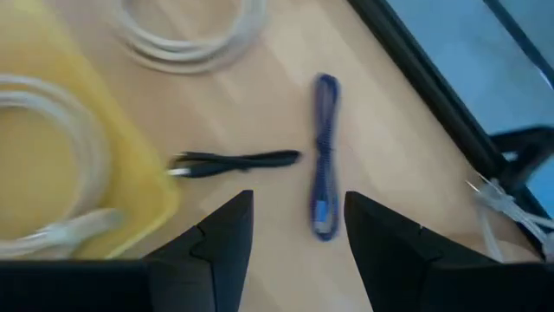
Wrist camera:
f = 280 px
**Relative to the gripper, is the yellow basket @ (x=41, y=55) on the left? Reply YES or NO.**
YES

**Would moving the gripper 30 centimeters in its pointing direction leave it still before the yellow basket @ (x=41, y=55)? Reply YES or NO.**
NO

